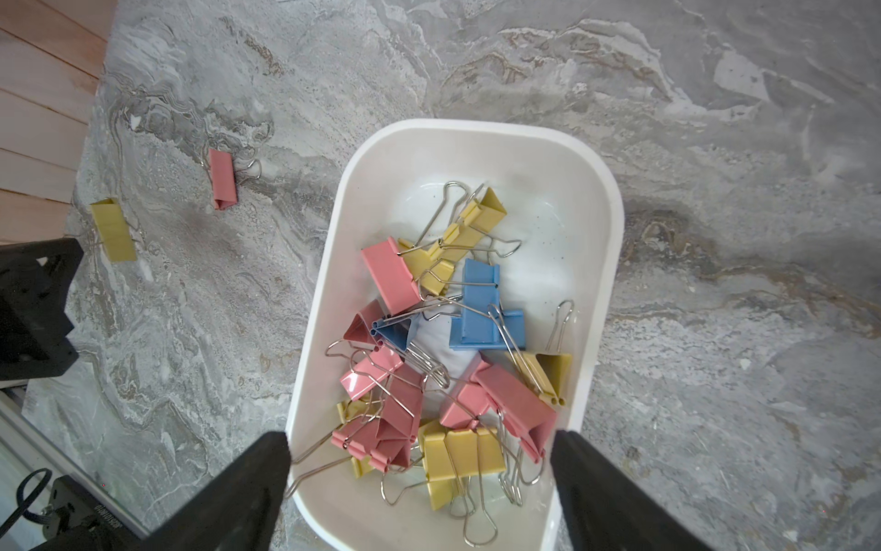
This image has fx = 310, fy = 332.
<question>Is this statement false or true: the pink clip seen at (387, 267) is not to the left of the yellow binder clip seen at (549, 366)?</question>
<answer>false</answer>
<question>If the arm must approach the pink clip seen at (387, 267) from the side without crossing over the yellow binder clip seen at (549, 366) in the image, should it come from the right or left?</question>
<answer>left</answer>
